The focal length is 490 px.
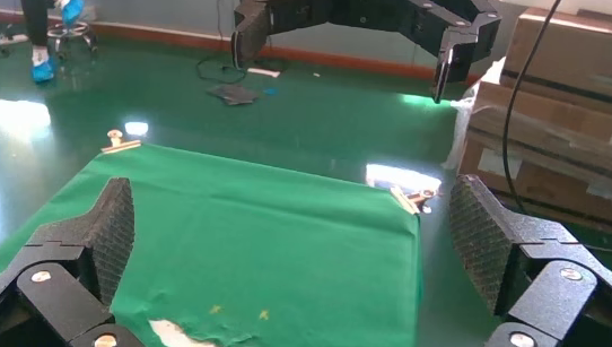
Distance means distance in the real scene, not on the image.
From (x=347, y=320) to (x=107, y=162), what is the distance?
50.4 centimetres

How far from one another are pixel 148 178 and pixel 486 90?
139.9cm

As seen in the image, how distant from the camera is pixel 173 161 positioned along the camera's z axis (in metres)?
0.869

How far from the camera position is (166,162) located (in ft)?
2.831

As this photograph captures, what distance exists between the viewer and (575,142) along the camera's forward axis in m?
1.817

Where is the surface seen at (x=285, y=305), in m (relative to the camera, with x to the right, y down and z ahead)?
(-0.028, 0.171, 0.638)

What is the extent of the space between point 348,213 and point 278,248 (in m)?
0.141

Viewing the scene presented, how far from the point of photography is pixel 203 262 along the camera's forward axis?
0.683 metres

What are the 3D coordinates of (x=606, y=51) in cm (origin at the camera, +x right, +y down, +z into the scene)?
(97.5, -39.9, 167.6)

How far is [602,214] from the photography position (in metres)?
1.924

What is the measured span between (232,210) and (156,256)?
0.472ft

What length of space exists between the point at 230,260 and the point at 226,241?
41 millimetres

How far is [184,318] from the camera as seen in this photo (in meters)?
0.607

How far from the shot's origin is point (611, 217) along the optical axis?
1.919m

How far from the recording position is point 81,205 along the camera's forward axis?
0.756 m

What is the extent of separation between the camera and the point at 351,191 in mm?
844

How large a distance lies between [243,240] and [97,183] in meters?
0.282

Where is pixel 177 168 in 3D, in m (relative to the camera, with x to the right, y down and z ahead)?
(-0.227, -0.008, 0.851)
